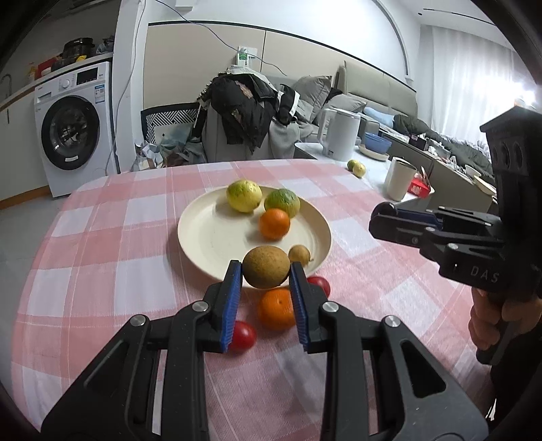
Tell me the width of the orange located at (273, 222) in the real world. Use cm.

4.1 centimeters

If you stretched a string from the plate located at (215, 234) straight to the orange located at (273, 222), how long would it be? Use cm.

8.0 centimeters

